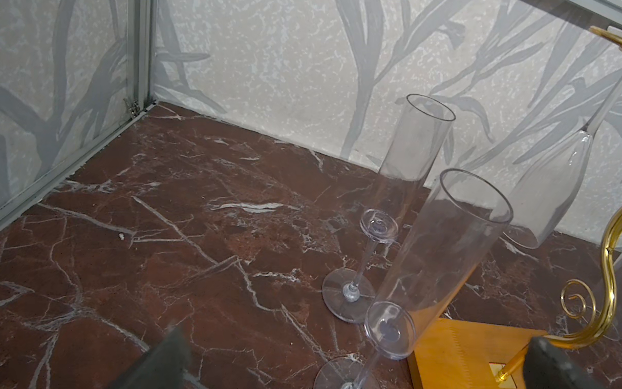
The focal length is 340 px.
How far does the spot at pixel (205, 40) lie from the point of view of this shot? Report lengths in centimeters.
The distance between the lens and the spot at pixel (205, 40) is 60.9 centimeters.
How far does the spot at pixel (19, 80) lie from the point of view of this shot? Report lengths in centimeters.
The distance between the lens and the spot at pixel (19, 80) is 43.0 centimeters.
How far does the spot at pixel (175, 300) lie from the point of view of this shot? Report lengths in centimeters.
The distance between the lens and the spot at pixel (175, 300) is 37.7 centimeters.
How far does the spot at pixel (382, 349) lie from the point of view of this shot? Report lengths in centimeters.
The distance between the lens and the spot at pixel (382, 349) is 26.2 centimeters.
